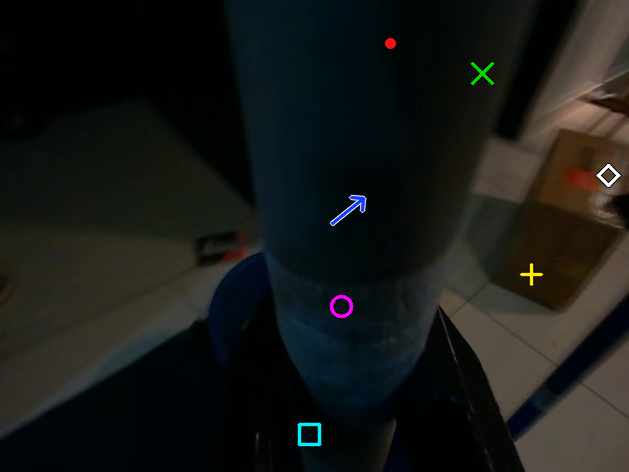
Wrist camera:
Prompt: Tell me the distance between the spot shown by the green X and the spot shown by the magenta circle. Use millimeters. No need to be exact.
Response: 34

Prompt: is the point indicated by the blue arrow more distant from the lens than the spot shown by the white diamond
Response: No.

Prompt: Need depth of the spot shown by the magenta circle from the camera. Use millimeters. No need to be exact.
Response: 54

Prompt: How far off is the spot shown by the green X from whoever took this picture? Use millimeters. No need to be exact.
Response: 46

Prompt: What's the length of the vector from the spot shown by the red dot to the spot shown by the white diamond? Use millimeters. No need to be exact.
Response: 1019

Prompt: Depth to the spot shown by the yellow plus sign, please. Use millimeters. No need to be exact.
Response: 881

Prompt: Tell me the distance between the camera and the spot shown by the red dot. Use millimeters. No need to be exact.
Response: 43

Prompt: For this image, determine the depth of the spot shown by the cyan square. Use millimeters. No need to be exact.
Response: 75

